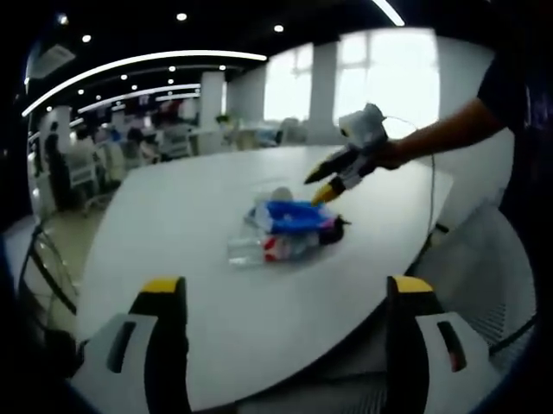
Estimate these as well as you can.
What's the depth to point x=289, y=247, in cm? 32 centimetres
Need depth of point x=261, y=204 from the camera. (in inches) 14 inches
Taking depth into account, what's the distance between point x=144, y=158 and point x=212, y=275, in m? 2.34 metres
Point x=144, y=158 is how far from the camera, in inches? 71 inches
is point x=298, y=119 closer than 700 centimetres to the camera yes
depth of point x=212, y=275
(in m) 0.29 metres
